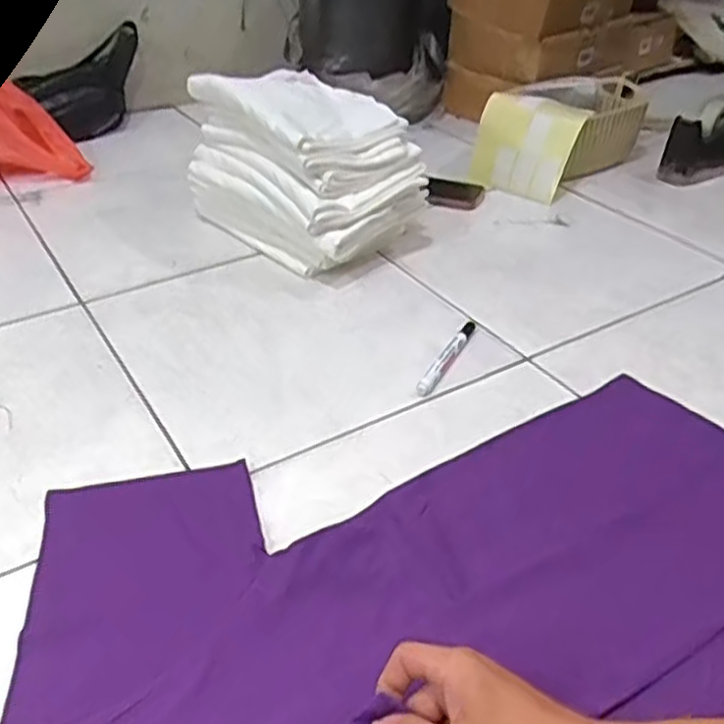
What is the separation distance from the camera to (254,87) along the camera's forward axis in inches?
40.92

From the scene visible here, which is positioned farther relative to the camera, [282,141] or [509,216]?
[509,216]

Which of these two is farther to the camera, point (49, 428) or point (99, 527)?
point (49, 428)

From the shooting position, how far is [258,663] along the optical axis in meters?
0.545

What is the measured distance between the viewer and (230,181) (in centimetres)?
109.2

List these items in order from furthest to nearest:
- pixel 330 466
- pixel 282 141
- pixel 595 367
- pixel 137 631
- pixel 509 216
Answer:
pixel 509 216 > pixel 282 141 > pixel 595 367 > pixel 330 466 > pixel 137 631

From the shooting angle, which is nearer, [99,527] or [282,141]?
[99,527]

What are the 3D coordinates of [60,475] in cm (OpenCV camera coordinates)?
(-29.0, 10.9, 71.9)

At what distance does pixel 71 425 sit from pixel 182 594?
0.275 metres

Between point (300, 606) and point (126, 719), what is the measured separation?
144 mm

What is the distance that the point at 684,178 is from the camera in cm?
136.5

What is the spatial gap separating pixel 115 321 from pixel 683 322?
2.395 feet

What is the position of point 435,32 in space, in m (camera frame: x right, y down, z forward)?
(0.163, -0.735, 1.670)

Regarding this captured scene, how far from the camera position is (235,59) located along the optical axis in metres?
1.678

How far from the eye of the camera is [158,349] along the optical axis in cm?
90.4

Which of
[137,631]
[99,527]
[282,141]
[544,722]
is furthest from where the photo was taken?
[282,141]

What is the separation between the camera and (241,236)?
113.9cm

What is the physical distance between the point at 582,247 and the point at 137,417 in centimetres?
71.6

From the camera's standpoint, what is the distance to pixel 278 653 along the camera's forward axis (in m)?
0.550

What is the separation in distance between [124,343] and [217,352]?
11.7cm

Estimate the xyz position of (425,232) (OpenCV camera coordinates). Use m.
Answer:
(0.098, -0.202, 1.159)

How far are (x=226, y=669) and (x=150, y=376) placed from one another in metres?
0.399

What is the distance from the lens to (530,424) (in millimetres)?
791
